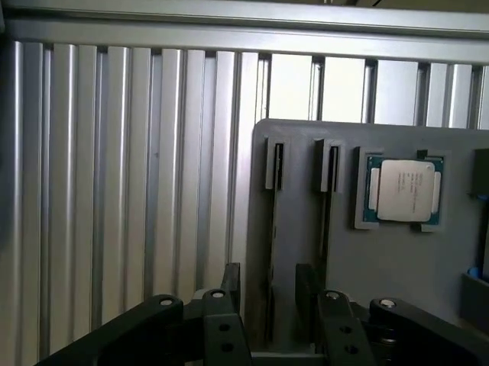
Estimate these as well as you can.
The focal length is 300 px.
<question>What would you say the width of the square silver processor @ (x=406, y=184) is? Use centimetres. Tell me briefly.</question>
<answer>The width across the square silver processor @ (x=406, y=184) works out to 3.8cm.</answer>
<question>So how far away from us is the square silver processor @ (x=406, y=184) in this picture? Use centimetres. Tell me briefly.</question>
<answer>From the viewpoint of this photo, the square silver processor @ (x=406, y=184) is 20.5cm away.</answer>
